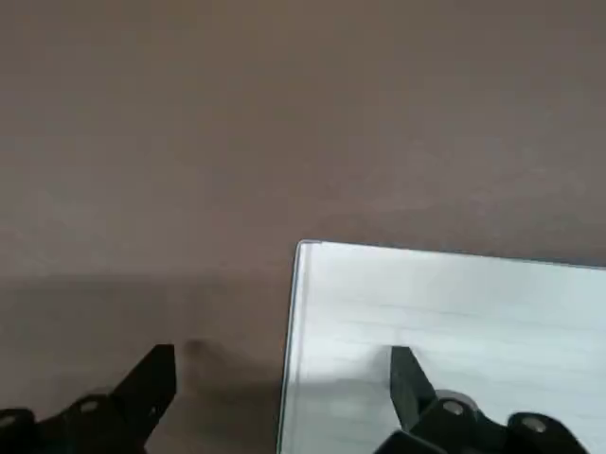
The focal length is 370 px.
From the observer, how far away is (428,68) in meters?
0.167

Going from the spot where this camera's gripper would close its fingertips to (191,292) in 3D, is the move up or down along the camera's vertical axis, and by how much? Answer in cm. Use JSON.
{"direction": "up", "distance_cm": 2.4}

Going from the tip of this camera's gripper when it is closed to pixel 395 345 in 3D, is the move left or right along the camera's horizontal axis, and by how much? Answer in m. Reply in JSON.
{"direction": "right", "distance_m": 0.045}

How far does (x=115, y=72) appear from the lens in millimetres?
167

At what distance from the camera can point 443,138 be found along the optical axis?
165mm

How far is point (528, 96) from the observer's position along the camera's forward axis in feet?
0.543

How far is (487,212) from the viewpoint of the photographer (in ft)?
0.534

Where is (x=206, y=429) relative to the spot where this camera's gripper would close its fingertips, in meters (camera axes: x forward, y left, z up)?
(0.002, 0.034, -0.035)

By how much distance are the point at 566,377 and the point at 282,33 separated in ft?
0.622

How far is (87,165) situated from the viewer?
165mm

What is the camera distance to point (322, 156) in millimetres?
165

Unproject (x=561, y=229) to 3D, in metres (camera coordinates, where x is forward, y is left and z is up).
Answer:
(0.162, -0.115, 0.001)

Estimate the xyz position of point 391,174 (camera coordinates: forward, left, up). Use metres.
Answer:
(0.164, -0.039, 0.026)

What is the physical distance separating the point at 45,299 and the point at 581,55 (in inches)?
10.44

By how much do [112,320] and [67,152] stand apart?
0.079 m

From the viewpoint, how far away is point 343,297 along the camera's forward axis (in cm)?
15.2

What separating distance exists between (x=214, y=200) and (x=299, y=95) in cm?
6.1

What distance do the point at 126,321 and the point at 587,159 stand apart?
21.8cm

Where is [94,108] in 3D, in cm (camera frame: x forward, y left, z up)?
(16.6, 9.6, 5.7)

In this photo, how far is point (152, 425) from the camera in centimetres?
12.1

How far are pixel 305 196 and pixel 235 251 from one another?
0.129ft

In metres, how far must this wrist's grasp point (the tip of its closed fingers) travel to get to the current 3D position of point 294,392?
0.017
